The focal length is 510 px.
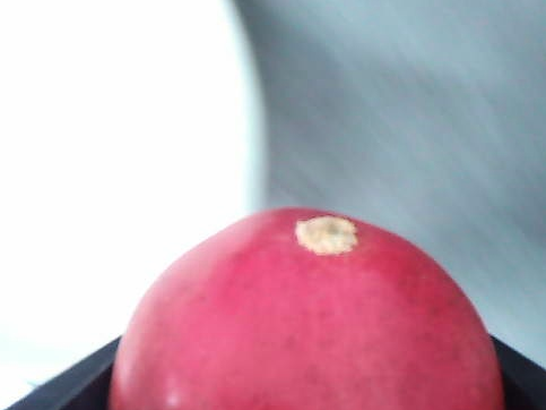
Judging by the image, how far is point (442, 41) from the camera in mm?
166

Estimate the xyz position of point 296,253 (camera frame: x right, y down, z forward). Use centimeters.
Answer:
(0.4, 0.8, 8.9)

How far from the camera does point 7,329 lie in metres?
0.229

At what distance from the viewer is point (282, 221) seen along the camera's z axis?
0.097m

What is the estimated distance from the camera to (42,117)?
0.712 ft

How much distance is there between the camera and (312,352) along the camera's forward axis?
3.09 inches

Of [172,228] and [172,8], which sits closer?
[172,8]

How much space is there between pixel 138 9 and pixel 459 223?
0.139m

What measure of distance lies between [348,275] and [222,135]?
116 millimetres

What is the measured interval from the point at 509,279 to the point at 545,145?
1.82 inches

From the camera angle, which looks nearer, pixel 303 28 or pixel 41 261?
pixel 303 28

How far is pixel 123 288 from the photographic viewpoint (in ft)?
0.722

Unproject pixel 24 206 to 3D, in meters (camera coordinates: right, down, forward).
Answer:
(-0.107, 0.001, 0.229)

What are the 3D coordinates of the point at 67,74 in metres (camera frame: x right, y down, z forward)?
(-0.081, -0.051, 0.209)

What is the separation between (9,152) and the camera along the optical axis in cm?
22.5

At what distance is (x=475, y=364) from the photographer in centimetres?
8.7

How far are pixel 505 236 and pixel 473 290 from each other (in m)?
0.022

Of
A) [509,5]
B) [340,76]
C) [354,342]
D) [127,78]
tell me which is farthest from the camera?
[127,78]

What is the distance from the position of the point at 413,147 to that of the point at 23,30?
160mm

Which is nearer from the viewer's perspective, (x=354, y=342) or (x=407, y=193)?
(x=354, y=342)

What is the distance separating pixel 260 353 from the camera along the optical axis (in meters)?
0.079

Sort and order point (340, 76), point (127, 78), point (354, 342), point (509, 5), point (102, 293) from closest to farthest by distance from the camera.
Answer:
point (354, 342), point (509, 5), point (340, 76), point (127, 78), point (102, 293)

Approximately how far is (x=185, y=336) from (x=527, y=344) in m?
0.139
